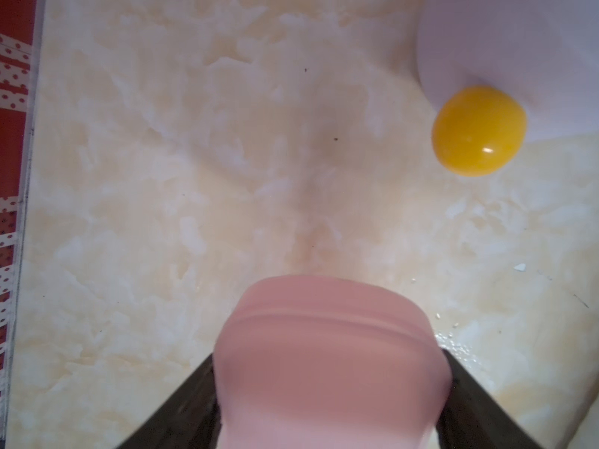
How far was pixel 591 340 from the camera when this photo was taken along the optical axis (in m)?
0.152

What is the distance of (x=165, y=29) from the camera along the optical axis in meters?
0.153

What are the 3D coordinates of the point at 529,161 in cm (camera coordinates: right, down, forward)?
(13.8, -3.6, 13.7)

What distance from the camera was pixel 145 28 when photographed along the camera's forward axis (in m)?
0.155

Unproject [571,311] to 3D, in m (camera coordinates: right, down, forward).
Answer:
(0.182, 0.054, 0.150)

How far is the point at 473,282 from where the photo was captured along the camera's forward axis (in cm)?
15.6

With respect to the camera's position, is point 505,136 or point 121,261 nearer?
point 505,136

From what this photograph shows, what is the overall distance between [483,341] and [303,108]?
0.619ft

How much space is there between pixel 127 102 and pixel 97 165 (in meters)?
0.043

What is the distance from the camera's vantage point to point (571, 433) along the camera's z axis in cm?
16.5

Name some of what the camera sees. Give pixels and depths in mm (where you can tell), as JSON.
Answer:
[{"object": "pale pink pencil case", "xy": [333, 393]}, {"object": "lilac box", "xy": [546, 58], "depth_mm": 57}, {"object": "small yellow ball", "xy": [479, 130], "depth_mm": 80}]

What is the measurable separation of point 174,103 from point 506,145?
0.173 m

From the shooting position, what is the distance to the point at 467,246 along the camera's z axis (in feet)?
0.498

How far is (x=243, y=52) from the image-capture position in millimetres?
149

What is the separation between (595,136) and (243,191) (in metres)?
0.213

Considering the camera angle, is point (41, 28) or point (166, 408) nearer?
point (166, 408)

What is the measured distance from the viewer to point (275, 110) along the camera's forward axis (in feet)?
0.502

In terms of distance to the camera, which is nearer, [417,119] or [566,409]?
[417,119]
